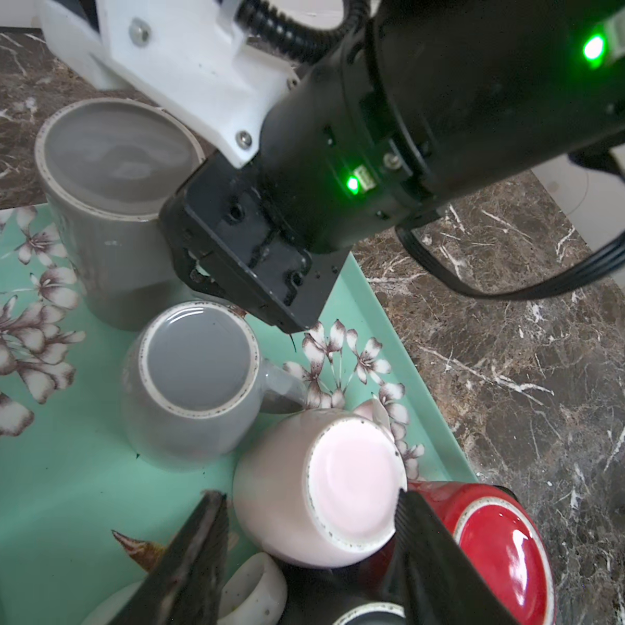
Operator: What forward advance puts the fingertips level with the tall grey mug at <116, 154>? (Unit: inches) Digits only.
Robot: 4.8
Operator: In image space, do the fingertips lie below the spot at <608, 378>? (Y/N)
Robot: Y.
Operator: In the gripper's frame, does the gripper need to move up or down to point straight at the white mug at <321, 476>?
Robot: down
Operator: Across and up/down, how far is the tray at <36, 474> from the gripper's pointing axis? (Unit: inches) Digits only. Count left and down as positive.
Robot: 6.2, 3.2
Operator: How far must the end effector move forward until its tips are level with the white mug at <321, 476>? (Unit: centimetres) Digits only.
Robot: 4.4
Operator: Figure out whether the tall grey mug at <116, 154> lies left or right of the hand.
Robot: left
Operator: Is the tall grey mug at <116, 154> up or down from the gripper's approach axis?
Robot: up
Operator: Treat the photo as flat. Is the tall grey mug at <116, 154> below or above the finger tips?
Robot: Above.
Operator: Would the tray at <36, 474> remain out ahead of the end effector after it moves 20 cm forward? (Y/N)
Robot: N.
